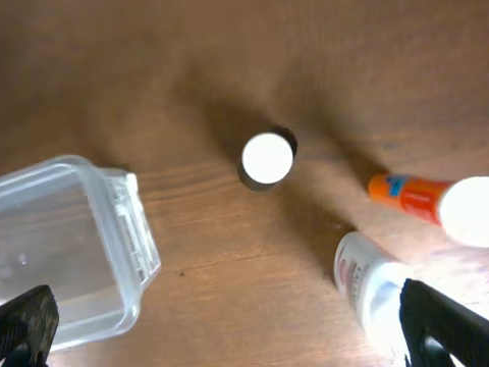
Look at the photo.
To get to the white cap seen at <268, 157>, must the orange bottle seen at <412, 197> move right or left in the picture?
left

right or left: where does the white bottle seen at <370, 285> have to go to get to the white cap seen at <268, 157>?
left

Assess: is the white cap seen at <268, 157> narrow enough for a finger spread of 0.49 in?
no

